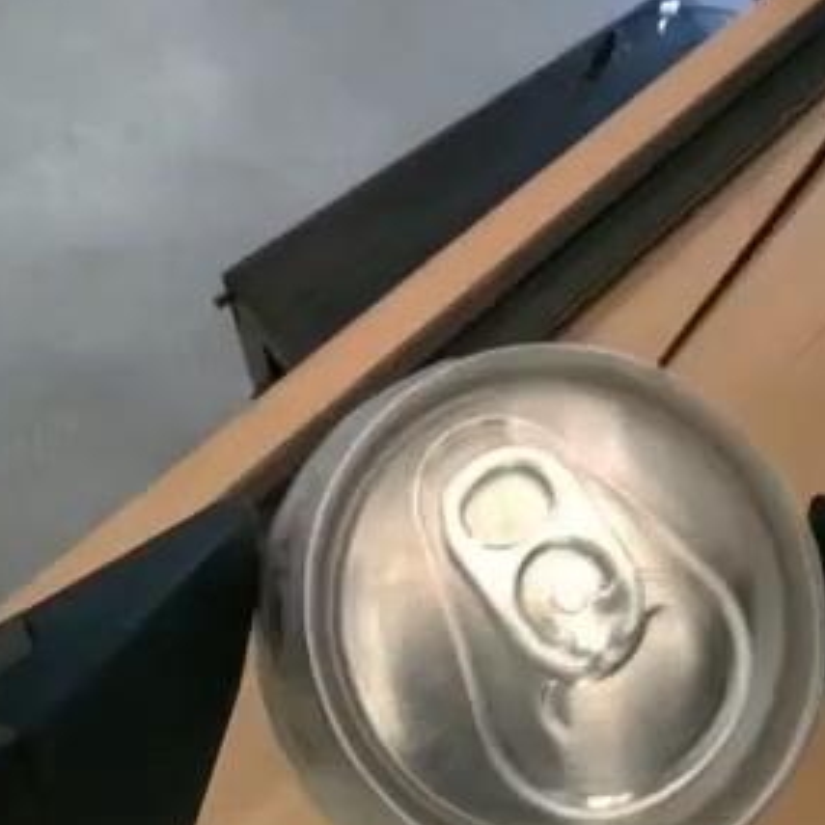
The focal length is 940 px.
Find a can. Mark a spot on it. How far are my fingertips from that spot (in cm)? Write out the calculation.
Where the fingertips would meet: at (521, 538), depth ≈ 11.0 cm
Can: at (545, 606), depth ≈ 9.4 cm
Forward = object depth - fingertip depth = 9.4 - 11.0 = -1.6 cm
Right of the fingertips ≈ 0.1 cm
Down from the fingertips ≈ 0.4 cm
Distance = sqrt(forward^2 + right^2 + down^2) = sqrt((-1.6)^2 + 0.1^2 + 0.4^2) = 1.7 cm
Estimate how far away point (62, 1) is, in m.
1.309
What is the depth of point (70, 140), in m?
1.226
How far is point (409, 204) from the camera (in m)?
0.772
